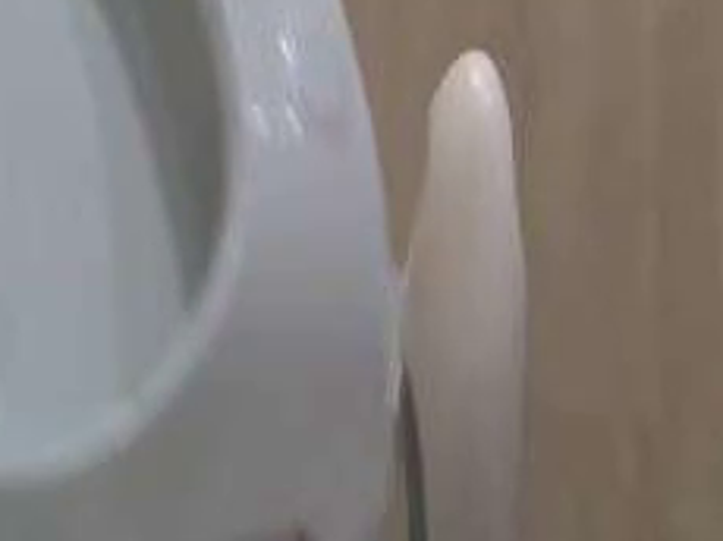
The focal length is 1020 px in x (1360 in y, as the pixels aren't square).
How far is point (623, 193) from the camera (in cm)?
76.3
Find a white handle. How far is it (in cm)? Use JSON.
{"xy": [473, 375], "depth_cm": 17.7}
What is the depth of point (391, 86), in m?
0.93
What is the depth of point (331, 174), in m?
0.47
